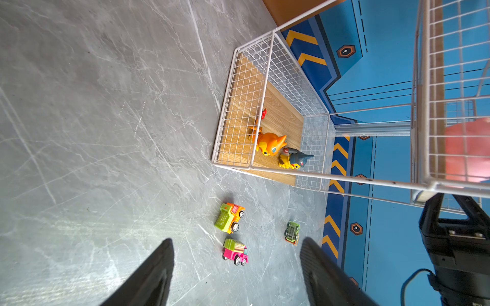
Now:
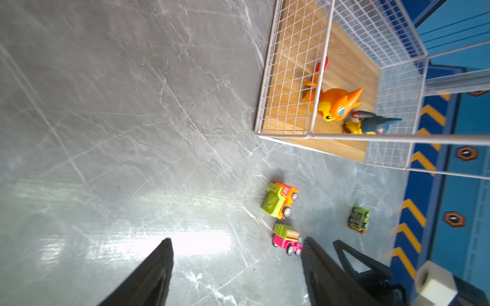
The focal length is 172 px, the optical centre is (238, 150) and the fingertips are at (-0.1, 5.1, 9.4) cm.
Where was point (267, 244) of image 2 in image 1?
[218, 258]
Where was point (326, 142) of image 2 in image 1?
[266, 170]
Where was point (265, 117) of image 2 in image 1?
[220, 150]
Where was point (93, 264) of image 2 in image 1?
[51, 286]
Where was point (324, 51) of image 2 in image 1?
[261, 102]
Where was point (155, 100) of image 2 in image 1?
[130, 134]
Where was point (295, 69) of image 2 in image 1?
[243, 115]
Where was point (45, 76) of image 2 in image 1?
[34, 111]
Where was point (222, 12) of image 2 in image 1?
[190, 71]
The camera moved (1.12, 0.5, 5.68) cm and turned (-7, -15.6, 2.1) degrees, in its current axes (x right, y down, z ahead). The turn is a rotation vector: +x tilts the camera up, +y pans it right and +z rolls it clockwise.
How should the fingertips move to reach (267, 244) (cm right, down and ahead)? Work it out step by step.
Same point in image 1: (218, 258)
Lens distortion: small, but non-square pixels can throw off triangulation
Estimated depth ~ 26.0 cm
Right of the camera ~ 4.3 cm
Down from the camera ~ 13.3 cm
From the fingertips = (right, down, depth) - fingertips = (4.3, 13.3, 26.0) - (-0.1, 5.1, 9.4) = (4.4, 8.2, 16.6) cm
Between the fingers? no
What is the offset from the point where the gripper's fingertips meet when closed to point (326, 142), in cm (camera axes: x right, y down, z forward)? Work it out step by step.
Same point in image 1: (266, 170)
Lens distortion: small
Without the rotation = (266, 170) rotated by (7, 15.6, -2.1) degrees = (318, 148)
Disparity in x = 318 - 326 = -8 px, too small to triangulate
Estimated depth ~ 29.2 cm
Right of the camera = (x - centre x) * depth / focal length = (326 - 238) * 29.2 / 172 = 14.9 cm
Down from the camera = (y - centre y) * depth / focal length = (142 - 150) * 29.2 / 172 = -1.4 cm
From the fingertips = (right, down, depth) - fingertips = (14.9, -1.4, 29.2) - (-0.1, 5.1, 9.4) = (15.0, -6.5, 19.8) cm
Between the fingers? no
